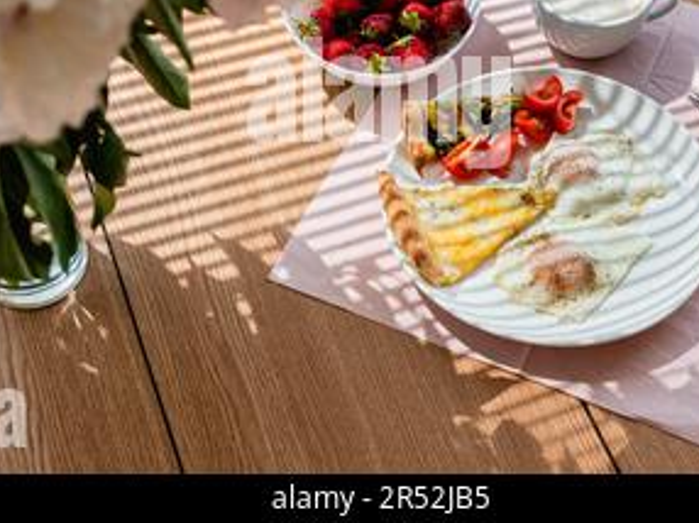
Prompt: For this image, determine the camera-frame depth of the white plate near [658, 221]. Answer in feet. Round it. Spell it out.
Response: five feet

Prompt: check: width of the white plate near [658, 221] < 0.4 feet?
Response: no

